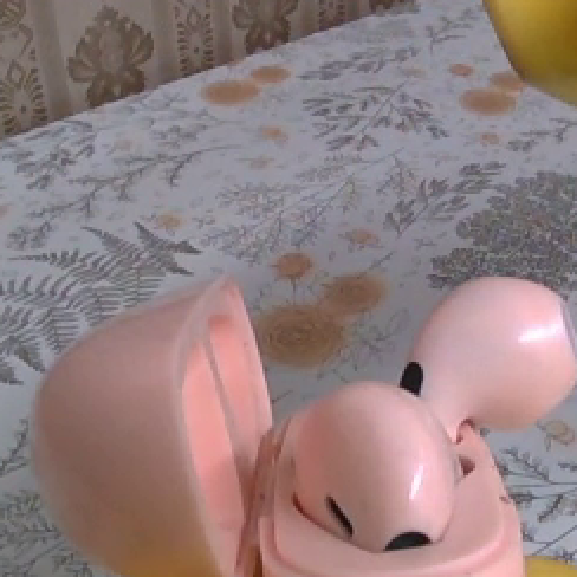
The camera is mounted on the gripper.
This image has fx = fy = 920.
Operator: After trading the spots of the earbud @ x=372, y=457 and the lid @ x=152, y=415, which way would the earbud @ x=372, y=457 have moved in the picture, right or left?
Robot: left
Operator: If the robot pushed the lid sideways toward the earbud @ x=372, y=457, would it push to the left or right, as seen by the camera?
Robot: right
